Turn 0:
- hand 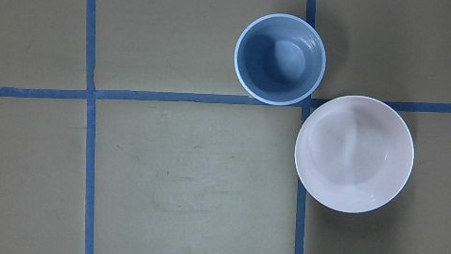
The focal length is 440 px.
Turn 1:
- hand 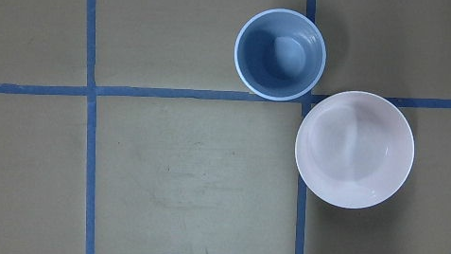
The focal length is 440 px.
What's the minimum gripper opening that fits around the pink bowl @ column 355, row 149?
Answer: Just about 12.4cm.
